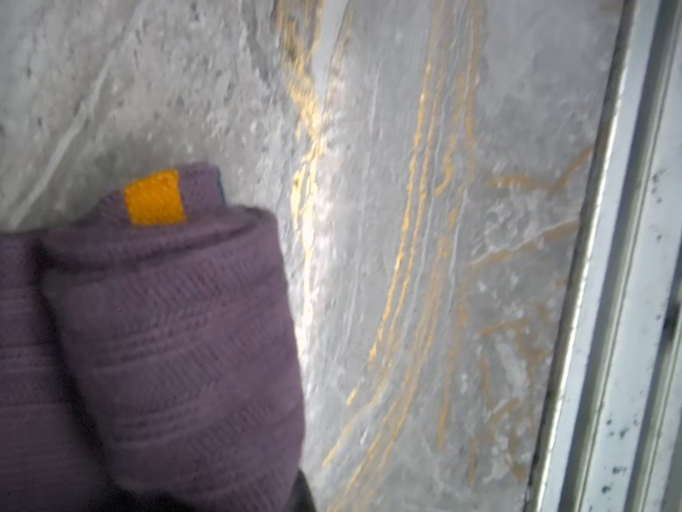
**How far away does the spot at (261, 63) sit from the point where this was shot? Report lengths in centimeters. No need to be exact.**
The spot at (261, 63) sits about 10cm away.

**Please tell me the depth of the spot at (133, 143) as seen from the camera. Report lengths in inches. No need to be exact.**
It's 4in away.

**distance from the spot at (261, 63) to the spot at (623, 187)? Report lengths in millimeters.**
Somewhere around 124mm.

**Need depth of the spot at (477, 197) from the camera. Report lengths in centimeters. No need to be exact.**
13cm.

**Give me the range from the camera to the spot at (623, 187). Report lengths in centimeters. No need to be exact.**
Depth: 16cm.

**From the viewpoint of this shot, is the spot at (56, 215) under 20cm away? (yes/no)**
yes

